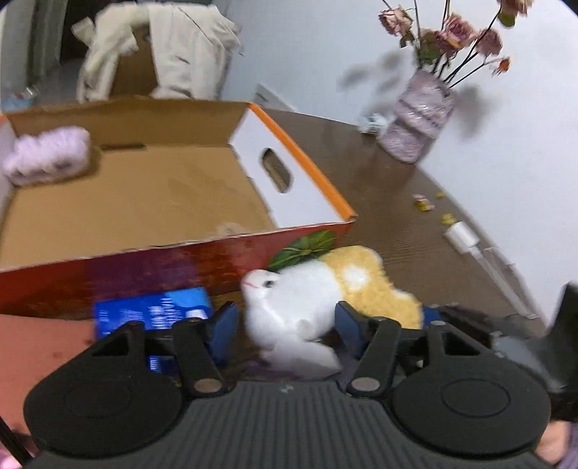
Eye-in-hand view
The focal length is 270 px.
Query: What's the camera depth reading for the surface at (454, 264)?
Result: About 37 cm.
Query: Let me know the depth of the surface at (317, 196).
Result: About 24 cm.
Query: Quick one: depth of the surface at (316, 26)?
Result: About 89 cm.
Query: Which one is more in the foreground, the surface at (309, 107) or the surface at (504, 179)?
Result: The surface at (504, 179).
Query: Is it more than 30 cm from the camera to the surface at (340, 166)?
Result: Yes.
